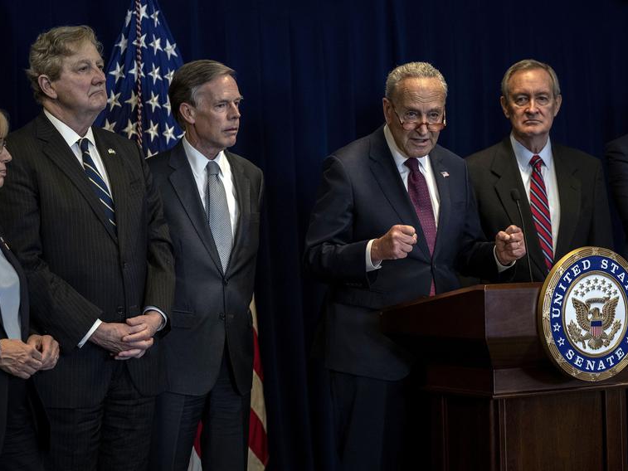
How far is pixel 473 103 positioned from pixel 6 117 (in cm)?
268

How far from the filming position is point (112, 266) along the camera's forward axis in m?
2.94

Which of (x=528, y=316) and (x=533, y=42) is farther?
(x=533, y=42)

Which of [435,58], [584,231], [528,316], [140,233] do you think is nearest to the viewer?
[528,316]

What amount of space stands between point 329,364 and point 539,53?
264cm

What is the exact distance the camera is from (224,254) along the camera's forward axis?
3302 mm

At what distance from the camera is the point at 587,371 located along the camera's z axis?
2.55 metres

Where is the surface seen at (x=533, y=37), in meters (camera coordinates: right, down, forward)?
(1.21, -1.09, 5.00)

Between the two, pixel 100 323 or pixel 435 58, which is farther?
pixel 435 58

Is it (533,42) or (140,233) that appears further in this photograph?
(533,42)

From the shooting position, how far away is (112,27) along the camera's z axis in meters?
4.04

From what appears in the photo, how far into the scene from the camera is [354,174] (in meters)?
3.21

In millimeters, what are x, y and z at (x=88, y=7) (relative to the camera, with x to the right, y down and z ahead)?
(-992, -1005, 4010)

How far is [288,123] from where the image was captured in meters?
4.32

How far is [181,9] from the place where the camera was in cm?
420

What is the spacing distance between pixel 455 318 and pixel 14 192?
4.67 ft

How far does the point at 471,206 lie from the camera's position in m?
3.42

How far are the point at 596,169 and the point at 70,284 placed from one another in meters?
2.23

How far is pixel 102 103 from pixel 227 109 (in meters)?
0.53

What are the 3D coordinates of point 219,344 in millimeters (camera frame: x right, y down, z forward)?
(-333, 385, 3210)

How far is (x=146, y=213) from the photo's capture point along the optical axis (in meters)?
3.11

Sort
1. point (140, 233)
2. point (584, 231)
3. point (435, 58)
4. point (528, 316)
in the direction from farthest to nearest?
point (435, 58) → point (584, 231) → point (140, 233) → point (528, 316)

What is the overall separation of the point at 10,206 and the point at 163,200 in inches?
23.9
